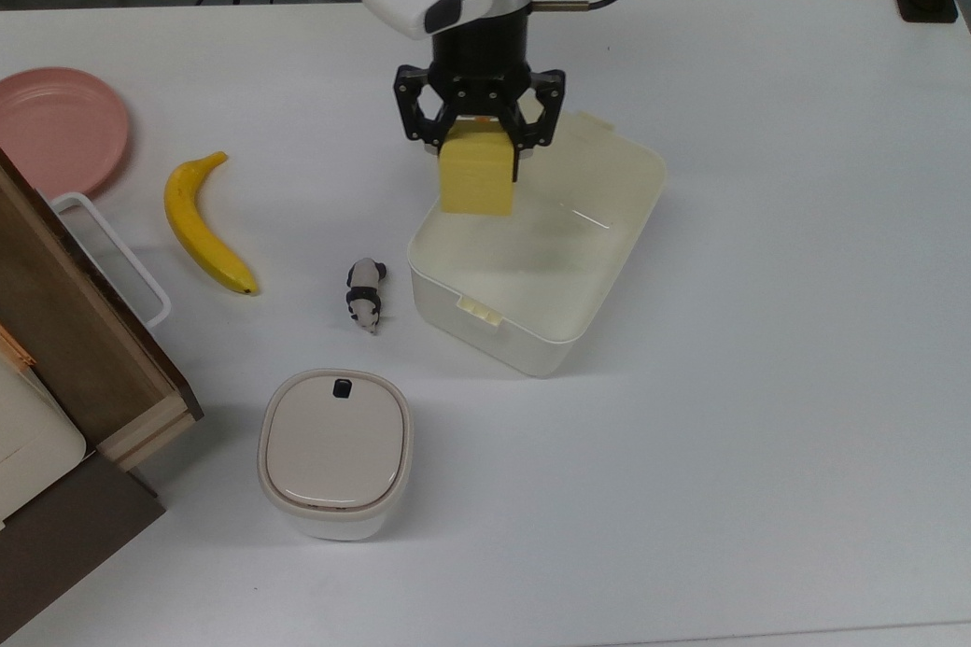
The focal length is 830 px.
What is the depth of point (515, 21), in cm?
61.3
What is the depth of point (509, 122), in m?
0.688
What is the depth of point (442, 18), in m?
0.573
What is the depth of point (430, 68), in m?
0.671
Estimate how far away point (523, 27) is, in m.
0.624
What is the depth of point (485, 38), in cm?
61.2
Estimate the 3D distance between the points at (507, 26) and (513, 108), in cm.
10.1
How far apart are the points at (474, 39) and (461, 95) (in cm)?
6.4
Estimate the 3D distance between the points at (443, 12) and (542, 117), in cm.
14.9
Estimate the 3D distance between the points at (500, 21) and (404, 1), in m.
0.083
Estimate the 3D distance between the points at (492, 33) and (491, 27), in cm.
0.5
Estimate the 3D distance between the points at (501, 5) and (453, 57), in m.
0.060
